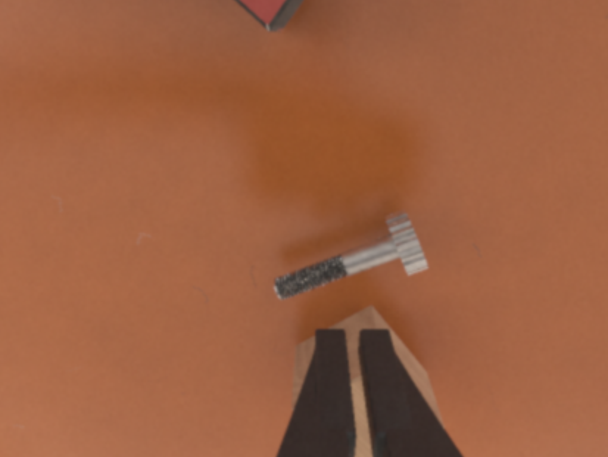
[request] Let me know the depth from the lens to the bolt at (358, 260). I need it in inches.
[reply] 4.5in.
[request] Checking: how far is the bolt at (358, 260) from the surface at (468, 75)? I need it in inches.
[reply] 2.3in.
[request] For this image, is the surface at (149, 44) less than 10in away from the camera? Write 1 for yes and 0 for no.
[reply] 1
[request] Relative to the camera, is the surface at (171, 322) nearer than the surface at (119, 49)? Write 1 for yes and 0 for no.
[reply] 0
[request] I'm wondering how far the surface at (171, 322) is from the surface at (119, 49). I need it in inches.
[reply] 3.7in.
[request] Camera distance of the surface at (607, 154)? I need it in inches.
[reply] 4.3in.
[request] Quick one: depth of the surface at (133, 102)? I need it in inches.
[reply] 4.2in.
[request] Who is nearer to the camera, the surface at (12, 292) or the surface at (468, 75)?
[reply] The surface at (468, 75).
